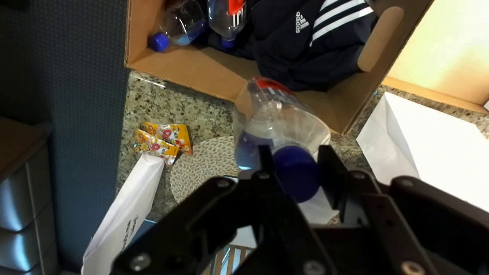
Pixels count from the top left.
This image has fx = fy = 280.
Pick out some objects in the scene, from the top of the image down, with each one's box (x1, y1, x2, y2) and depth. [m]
1. cardboard box: [125, 0, 433, 134], 0.534 m
2. black adidas clothing: [207, 0, 377, 91], 0.511 m
3. white envelope: [356, 92, 489, 212], 0.519 m
4. yellow candy packet: [144, 121, 192, 154], 0.672 m
5. yellow candy packet: [134, 129, 179, 165], 0.683 m
6. round woven coaster: [170, 136, 239, 203], 0.727 m
7. white paper bag: [81, 154, 164, 275], 0.625 m

